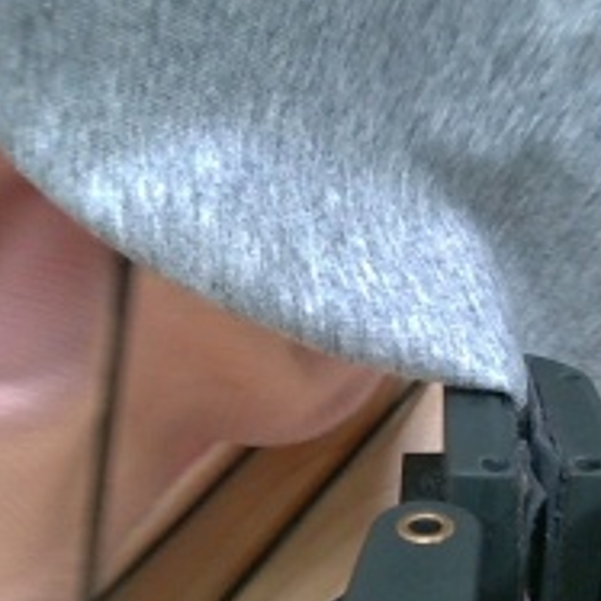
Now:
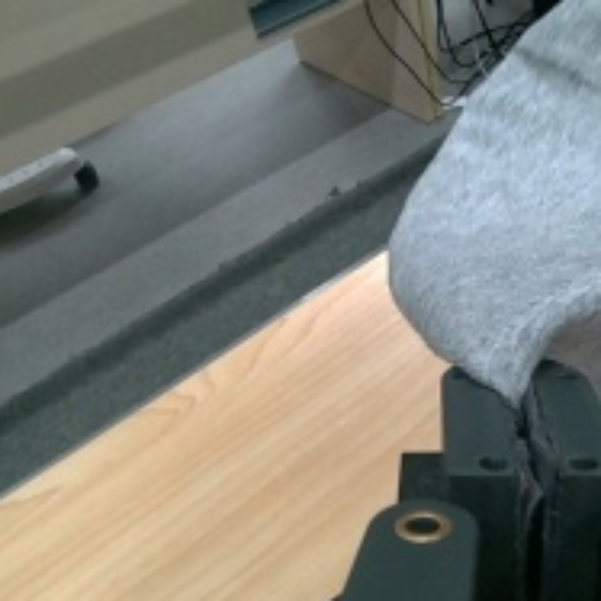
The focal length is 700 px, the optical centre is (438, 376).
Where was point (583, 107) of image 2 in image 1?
out of view
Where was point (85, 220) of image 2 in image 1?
out of view
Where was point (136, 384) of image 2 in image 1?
out of view
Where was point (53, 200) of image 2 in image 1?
out of view
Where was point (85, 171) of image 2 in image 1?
out of view
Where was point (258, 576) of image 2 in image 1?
out of view
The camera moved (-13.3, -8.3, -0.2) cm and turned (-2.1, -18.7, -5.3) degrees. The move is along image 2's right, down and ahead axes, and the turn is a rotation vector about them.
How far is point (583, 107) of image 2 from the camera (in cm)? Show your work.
In image 1: out of view, so can't triangulate
Depth: about 17.1 cm
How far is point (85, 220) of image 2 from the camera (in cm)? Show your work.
In image 1: out of view, so can't triangulate
Depth: about 157.7 cm
